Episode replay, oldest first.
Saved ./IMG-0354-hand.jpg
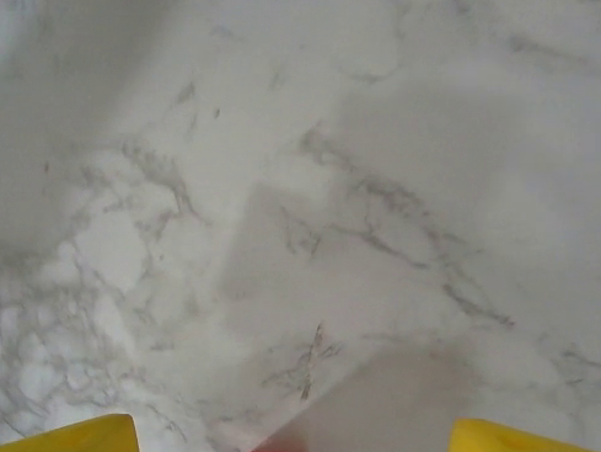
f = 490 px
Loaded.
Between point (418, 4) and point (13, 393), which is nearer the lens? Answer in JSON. {"answer": "point (418, 4)"}
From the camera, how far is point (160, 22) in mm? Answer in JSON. {"answer_mm": 292}
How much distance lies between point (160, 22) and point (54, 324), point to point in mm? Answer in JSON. {"answer_mm": 193}
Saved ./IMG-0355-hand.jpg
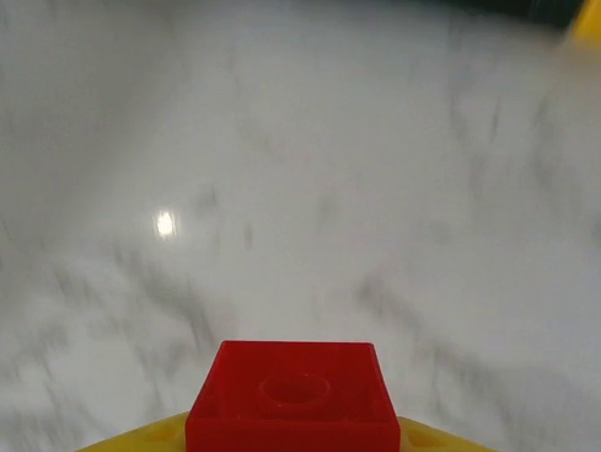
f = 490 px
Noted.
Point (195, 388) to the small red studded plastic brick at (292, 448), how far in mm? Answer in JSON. {"answer_mm": 164}
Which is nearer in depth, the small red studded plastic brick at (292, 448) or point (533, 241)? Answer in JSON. {"answer": "small red studded plastic brick at (292, 448)"}
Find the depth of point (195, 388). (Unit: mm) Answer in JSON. {"answer_mm": 217}
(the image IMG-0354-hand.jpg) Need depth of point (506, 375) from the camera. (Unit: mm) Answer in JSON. {"answer_mm": 182}
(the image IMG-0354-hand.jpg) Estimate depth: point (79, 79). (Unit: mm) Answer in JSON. {"answer_mm": 316}
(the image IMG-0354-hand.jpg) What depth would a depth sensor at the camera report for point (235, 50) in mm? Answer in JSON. {"answer_mm": 264}
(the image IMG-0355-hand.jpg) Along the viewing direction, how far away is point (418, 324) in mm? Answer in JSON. {"answer_mm": 203}
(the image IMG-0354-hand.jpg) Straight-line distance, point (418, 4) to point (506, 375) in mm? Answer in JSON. {"answer_mm": 164}
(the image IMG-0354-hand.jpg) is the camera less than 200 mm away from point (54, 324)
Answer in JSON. {"answer": false}
